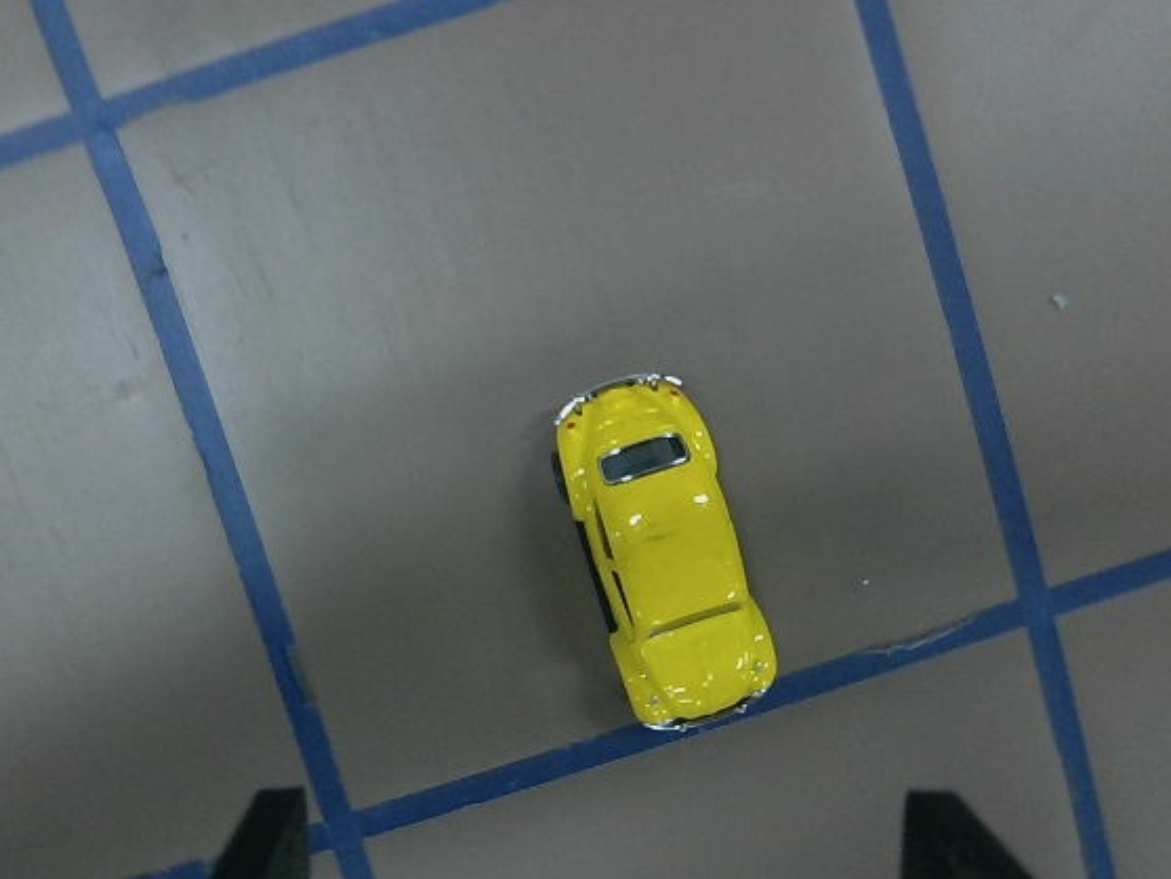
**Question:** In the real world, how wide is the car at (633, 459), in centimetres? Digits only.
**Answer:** 4.3

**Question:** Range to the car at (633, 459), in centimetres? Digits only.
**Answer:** 27.6

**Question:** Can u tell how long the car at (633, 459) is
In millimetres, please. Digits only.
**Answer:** 102

